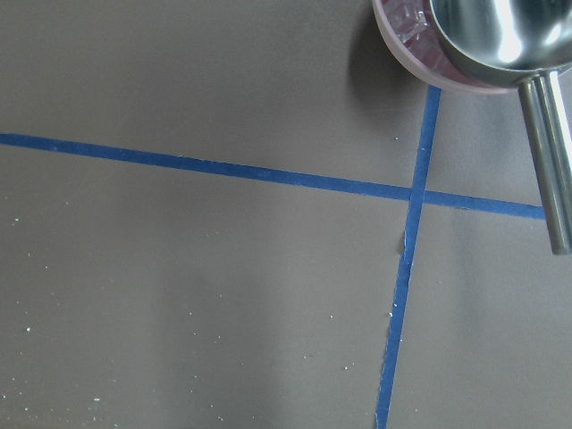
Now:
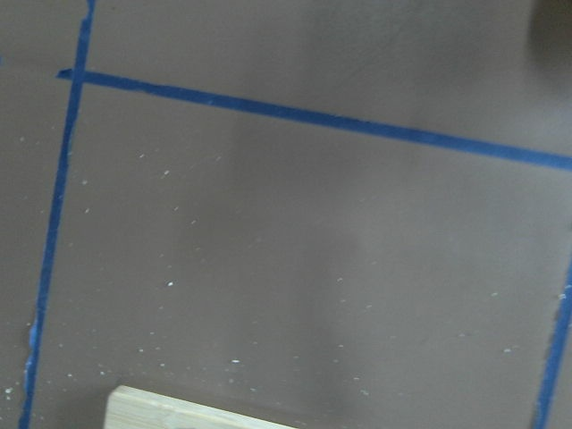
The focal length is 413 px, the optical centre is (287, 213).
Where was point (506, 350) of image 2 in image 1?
[346, 368]
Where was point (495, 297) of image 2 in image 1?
[333, 319]
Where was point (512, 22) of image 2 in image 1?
[331, 65]
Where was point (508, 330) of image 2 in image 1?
[346, 349]
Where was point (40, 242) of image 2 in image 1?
out of view
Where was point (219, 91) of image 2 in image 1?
[63, 137]
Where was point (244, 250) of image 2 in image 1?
[97, 290]
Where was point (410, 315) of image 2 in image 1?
[258, 342]
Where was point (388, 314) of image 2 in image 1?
[238, 342]
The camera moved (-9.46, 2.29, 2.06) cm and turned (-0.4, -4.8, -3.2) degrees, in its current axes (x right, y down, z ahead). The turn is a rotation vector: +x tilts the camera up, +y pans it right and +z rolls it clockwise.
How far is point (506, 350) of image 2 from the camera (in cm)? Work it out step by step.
Match in image 1: (346, 368)
Lens distortion: small
With the camera's turn undone = (346, 368) rotated by (0.4, 4.8, 3.2) degrees = (373, 371)
Shift in x = 373 − 506 = -133 px
Pixels from centre = 373 − 287 = 86 px
Depth = (focal length × move right − pixels from centre × move ahead) / shift = (413 × (-9.46) − 86 × 2.06) / (-133) = (-3906.98 − 177.16) / (-133) = -4084.14 / (-133) = 30.7 cm
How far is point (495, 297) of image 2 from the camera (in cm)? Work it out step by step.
Match in image 1: (333, 319)
Lens distortion: small
With the camera's turn undone = (333, 319) rotated by (0.4, 4.8, 3.2) degrees = (362, 321)
Shift in x = 362 − 495 = -133 px
Pixels from centre = 362 − 287 = 75 px
Depth = (focal length × move right − pixels from centre × move ahead) / shift = (413 × (-9.46) − 75 × 2.06) / (-133) = (-3906.98 − 154.5) / (-133) = -4061.48 / (-133) = 30.5 cm
